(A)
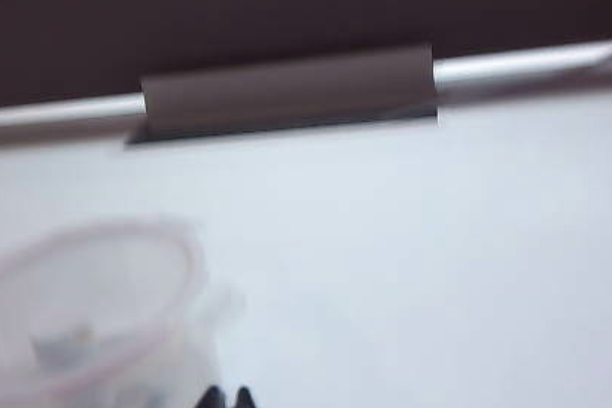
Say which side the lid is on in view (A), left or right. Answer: Left
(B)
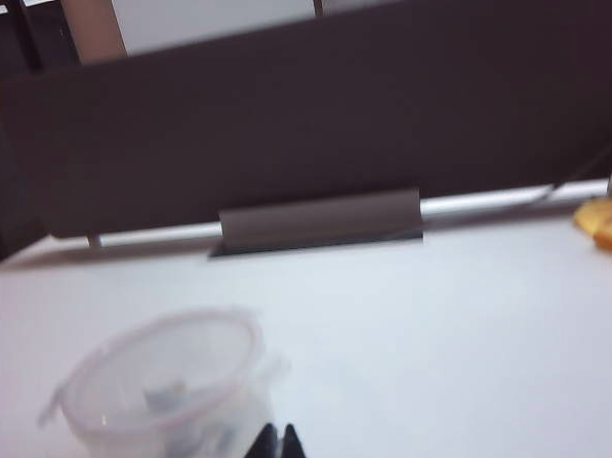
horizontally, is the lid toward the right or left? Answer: Left
